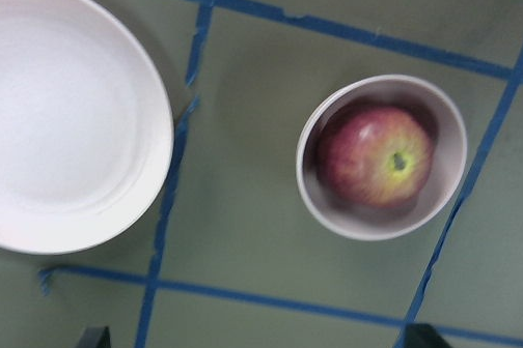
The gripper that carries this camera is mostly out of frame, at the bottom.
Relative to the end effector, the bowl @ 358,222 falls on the right.
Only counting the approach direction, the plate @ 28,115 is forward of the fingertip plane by 216 millimeters.
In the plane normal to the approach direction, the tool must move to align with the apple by 88 millimeters to the right and 50 millimeters up.
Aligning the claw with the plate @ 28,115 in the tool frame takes 158 millimeters to the left and 73 millimeters up.
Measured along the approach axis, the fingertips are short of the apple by 179 millimeters.
